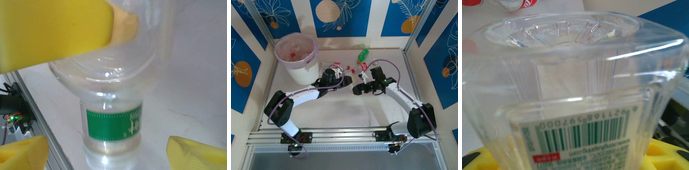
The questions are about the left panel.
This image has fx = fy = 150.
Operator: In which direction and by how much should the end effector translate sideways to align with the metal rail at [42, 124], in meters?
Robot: Taken left-right from the claw, the metal rail at [42, 124] is located 0.175 m left.
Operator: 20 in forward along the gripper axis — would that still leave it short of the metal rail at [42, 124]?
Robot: No
